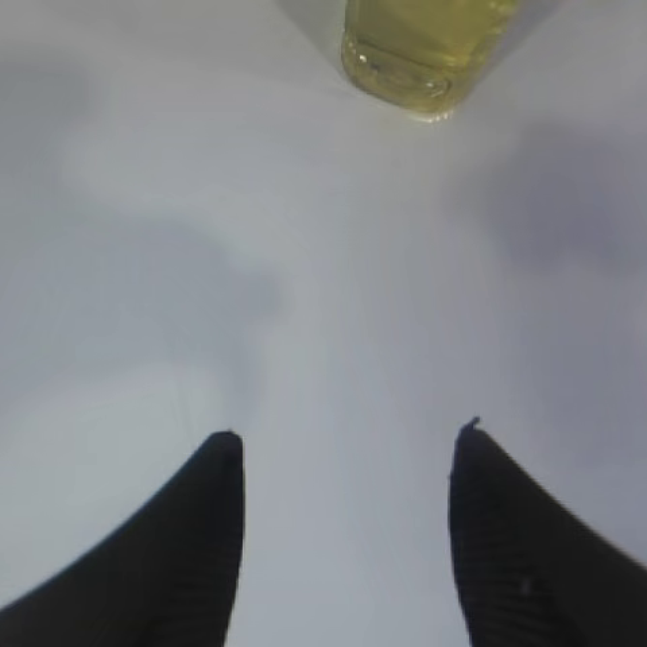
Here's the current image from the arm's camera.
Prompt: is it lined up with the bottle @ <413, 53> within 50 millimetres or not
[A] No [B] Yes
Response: [A] No

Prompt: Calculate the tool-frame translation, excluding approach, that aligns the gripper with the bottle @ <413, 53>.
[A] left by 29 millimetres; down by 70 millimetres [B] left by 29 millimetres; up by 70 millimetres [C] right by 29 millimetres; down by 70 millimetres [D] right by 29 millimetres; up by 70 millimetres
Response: [D] right by 29 millimetres; up by 70 millimetres

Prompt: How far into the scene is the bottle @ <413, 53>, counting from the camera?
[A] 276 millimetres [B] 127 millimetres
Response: [A] 276 millimetres

